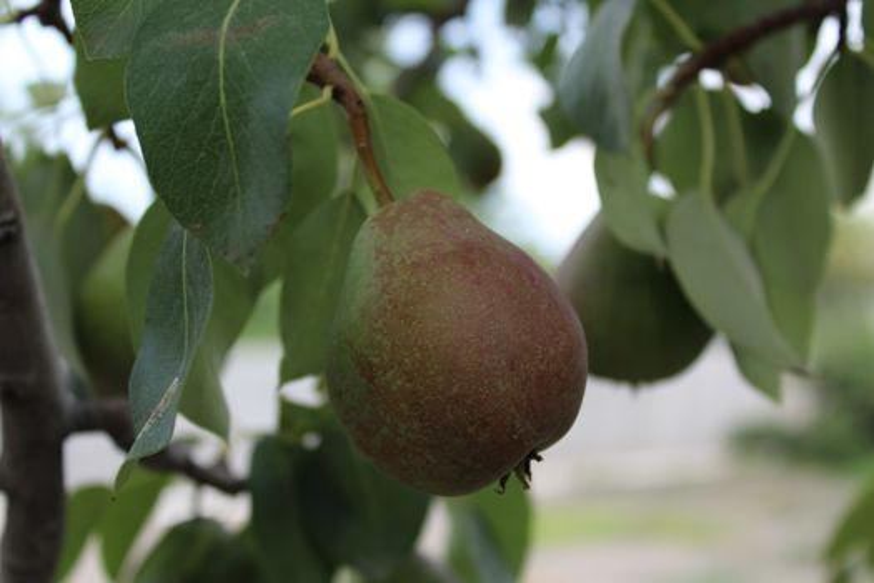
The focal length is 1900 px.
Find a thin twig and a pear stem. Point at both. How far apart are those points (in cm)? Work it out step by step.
Thin twig: at (158, 462), depth ≈ 68.3 cm
Pear stem: at (357, 120), depth ≈ 51.7 cm
Difference across the image ≈ 13.3 cm
Depth difference = 68.3 − 51.7 = 16.6 cm
Distance = √(difference across the image² + depth difference²) = √(13.3² + 16.6²) = 21.3 cm
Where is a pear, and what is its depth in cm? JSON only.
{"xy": [450, 350], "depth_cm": 46.9}
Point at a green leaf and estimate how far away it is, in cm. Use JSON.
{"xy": [217, 330], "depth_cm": 56.3}
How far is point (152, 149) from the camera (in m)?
0.453
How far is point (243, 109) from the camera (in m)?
0.455
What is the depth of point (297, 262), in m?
0.579
